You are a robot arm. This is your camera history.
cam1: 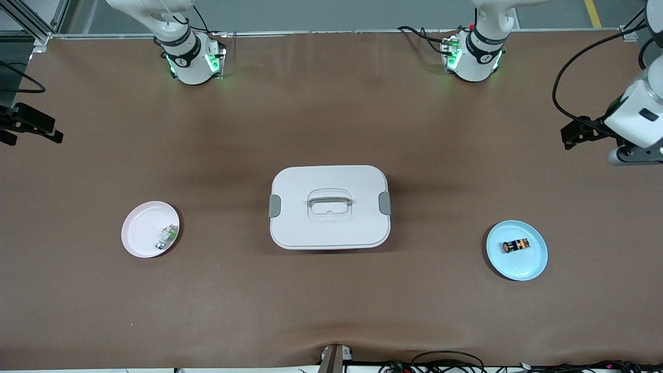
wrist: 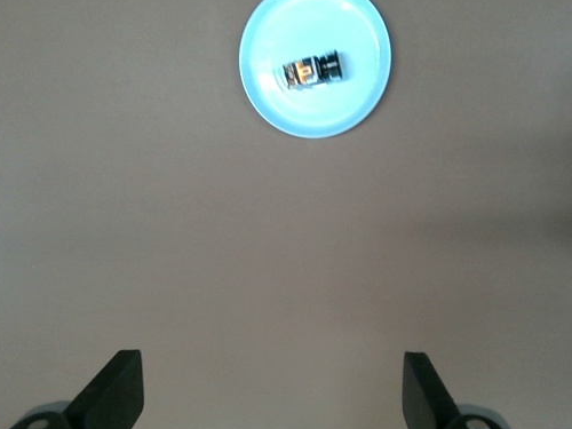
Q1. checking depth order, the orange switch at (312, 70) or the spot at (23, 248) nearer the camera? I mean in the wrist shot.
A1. It's the orange switch at (312, 70).

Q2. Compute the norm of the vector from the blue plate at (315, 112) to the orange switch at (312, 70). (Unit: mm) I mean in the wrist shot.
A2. Roughly 57 millimeters in a straight line.

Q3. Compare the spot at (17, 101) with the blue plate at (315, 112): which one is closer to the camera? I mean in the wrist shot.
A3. the blue plate at (315, 112)

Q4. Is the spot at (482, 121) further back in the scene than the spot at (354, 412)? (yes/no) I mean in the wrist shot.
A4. no

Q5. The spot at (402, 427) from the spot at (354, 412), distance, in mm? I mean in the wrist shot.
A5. Estimated: 72 millimeters.

